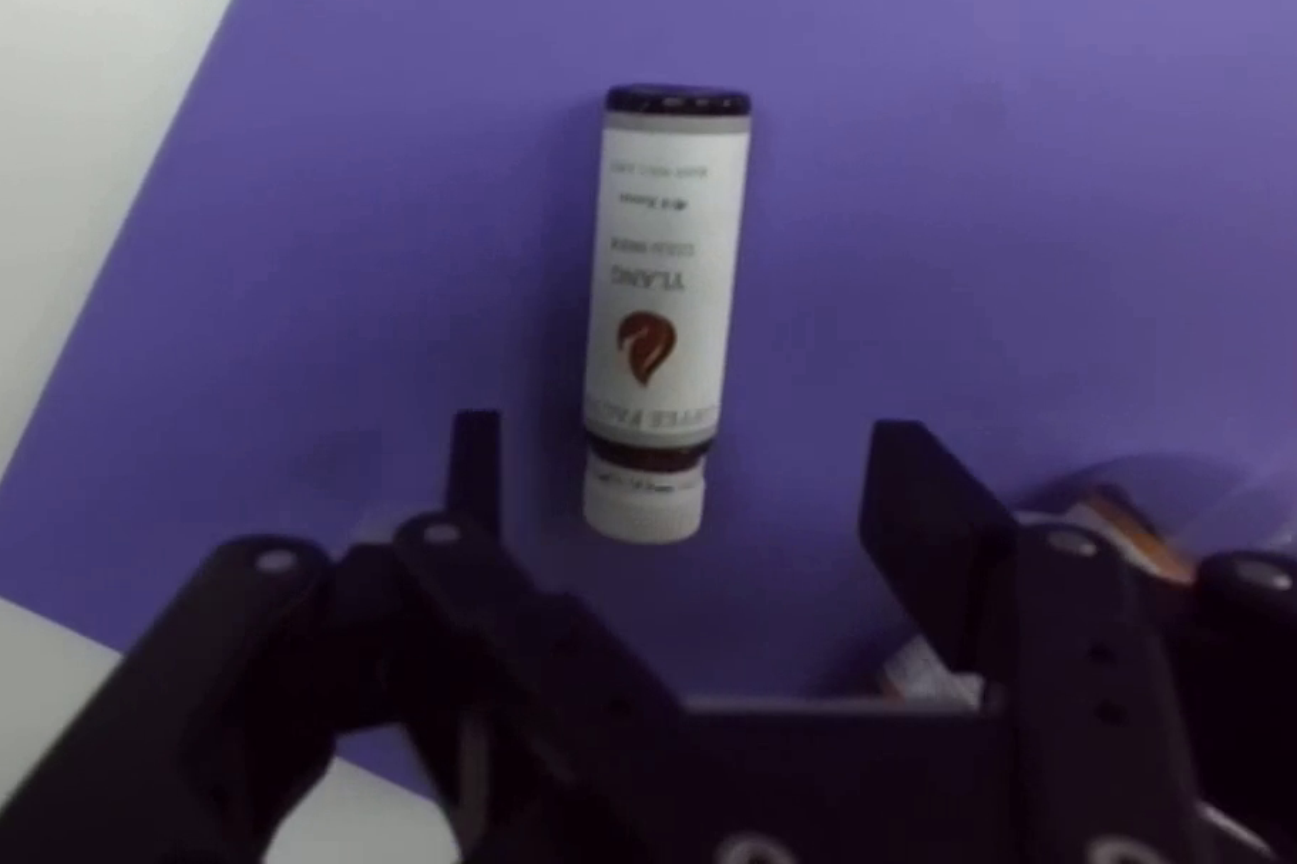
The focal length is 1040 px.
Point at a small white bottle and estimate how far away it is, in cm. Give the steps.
Position in the image: (671, 282)
Edges: (644, 544), (680, 86)
Size in pixels = √((680 − 644)² + (544 − 86)²) = 459 px
Real size ≈ 8.2 cm
Distance = focal length × real size ÷ size in pixels = 1040 × 8.2 ÷ 459 = 18.6 cm
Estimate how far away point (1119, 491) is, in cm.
20.6
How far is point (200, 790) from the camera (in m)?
0.085
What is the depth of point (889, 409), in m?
0.201
